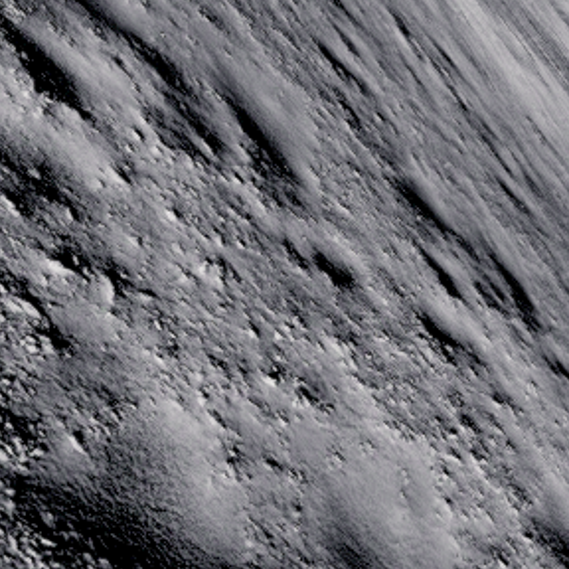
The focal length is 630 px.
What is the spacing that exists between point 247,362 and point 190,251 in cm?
81

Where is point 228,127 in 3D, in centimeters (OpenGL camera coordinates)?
(-42, 119, -550)

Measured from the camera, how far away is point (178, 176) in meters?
4.57

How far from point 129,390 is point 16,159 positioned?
1.40 meters

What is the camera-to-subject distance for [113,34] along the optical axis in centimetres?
515

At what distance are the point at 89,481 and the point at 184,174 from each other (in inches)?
99.1

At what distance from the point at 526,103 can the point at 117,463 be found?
1740 cm

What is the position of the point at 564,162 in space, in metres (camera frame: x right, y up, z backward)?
(7.24, 3.00, -16.59)

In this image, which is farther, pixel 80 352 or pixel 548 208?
pixel 548 208

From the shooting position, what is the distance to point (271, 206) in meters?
5.18

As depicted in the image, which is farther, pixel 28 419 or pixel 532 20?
pixel 532 20

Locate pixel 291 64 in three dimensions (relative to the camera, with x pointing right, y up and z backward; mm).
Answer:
(120, 2238, -7338)

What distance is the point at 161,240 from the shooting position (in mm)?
4005

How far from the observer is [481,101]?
44.2 ft

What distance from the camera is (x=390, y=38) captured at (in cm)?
1111

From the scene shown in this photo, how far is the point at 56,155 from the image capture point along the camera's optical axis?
386 centimetres

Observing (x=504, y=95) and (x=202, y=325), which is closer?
(x=202, y=325)

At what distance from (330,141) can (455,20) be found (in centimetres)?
1184

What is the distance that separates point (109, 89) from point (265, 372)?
7.19ft

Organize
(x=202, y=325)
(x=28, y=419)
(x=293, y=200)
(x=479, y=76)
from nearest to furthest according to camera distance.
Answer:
(x=28, y=419)
(x=202, y=325)
(x=293, y=200)
(x=479, y=76)

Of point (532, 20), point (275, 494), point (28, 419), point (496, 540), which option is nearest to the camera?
point (28, 419)

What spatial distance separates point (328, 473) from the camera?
144 inches

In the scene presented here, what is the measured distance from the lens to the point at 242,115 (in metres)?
5.80
